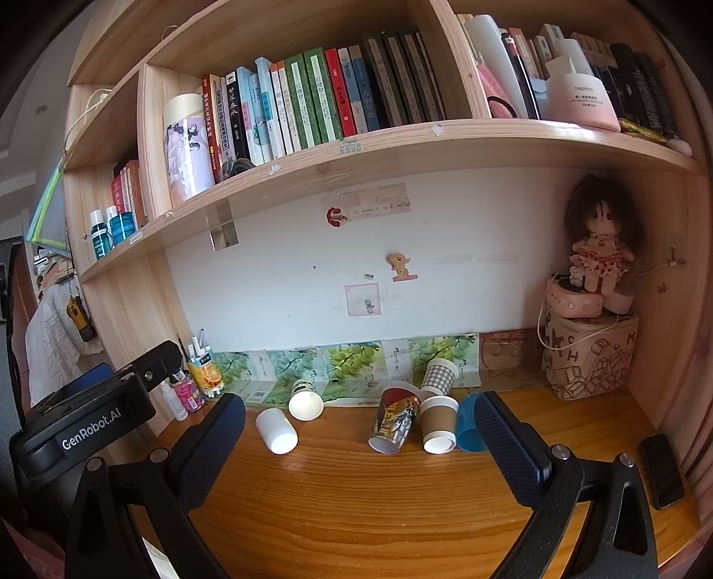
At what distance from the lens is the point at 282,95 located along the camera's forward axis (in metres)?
0.304

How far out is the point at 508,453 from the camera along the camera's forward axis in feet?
0.248

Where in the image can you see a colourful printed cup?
(394, 420)

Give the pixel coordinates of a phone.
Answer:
(661, 470)

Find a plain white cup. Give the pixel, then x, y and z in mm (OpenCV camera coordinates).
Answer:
(276, 430), at (-159, 217, 469)

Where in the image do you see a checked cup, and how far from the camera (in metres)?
[438,376], 0.520 metres

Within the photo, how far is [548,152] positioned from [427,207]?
27.6 cm

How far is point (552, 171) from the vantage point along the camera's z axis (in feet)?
1.274

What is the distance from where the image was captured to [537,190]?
414mm

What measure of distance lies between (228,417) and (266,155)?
0.383 meters

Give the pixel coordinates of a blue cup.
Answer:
[469, 423]

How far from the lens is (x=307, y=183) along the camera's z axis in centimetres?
32.4

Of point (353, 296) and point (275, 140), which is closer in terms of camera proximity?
point (275, 140)

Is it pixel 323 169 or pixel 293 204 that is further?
pixel 293 204

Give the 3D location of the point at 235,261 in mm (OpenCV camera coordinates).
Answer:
(-305, -128, 610)

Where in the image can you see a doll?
(600, 251)

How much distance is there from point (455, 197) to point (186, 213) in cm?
44.2

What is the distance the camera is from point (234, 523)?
31.8 cm

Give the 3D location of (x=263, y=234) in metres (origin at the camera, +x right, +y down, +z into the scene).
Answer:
(-0.217, -0.178, 0.569)

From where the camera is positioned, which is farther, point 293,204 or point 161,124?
point 293,204

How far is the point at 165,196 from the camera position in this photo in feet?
0.924

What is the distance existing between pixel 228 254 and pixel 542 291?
0.724 m

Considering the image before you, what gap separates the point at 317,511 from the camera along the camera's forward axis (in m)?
0.343
